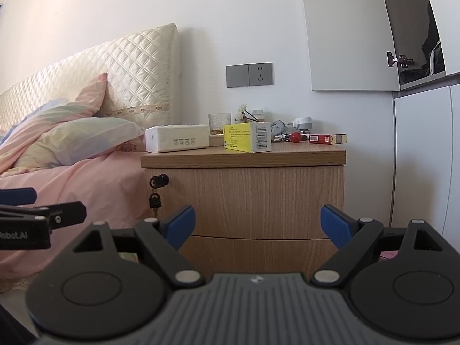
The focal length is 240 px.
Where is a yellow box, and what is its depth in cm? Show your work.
Pixel: (247, 137)
Endpoints: (246, 122), (247, 152)
Span in the image = √((247 − 246)² + (152 − 122)²) = 30 px
Actual span ≈ 5.3 cm
Depth = focal length × actual span ÷ span in the image = 240 × 5.3 ÷ 30 = 42.4 cm
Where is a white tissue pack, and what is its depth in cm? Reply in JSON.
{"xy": [177, 138], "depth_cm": 51.3}
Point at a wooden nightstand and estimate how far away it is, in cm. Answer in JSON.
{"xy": [247, 195], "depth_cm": 43.1}
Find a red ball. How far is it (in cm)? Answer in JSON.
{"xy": [295, 137], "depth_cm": 63.5}
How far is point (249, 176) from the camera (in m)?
0.426
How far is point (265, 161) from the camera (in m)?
0.412
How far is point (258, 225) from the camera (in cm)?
43.4
